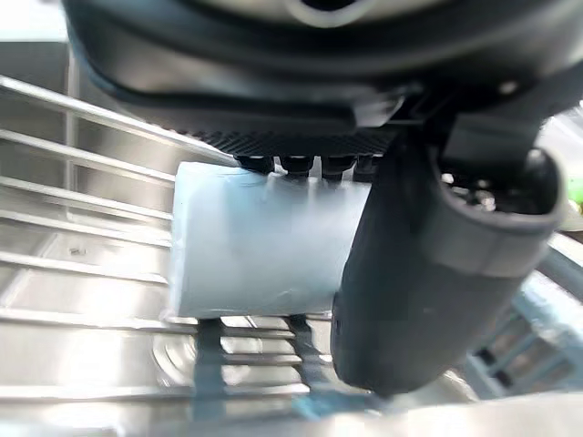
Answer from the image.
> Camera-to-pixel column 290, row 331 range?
13 cm or so.
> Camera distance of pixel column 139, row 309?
Depth: 13 cm.
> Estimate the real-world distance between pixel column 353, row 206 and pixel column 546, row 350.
Straight line: 16 cm.
